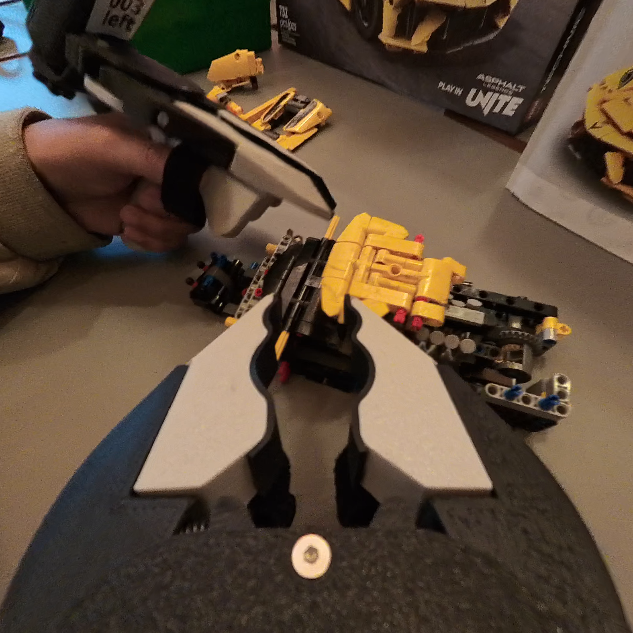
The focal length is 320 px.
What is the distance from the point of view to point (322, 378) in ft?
0.65

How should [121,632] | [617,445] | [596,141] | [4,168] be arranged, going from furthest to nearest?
[596,141] > [4,168] > [617,445] > [121,632]

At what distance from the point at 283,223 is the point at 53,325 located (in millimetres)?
192

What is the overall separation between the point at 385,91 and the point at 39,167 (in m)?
0.39

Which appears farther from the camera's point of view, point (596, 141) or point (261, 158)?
point (596, 141)

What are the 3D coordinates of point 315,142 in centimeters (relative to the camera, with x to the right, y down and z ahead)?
(-0.1, -18.8, 36.3)

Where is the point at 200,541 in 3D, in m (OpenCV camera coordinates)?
(-0.018, 0.036, 0.049)

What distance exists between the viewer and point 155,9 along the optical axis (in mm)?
404

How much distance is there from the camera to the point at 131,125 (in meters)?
0.20

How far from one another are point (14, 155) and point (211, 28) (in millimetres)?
378

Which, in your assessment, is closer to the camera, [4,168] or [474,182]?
[4,168]

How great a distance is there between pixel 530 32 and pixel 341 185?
206mm

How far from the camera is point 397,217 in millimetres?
289

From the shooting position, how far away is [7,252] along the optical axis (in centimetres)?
22.4

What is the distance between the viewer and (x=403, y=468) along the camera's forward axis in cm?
6.5

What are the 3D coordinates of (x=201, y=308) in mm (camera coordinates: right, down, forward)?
(-85, -5, 240)

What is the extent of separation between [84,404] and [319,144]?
0.32 meters

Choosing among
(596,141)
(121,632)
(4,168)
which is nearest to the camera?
(121,632)

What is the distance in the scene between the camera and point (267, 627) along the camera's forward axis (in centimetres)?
4.0

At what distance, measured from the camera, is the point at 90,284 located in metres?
0.26

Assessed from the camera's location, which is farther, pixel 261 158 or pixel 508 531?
pixel 261 158

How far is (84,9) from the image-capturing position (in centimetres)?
17.8

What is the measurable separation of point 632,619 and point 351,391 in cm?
15.8
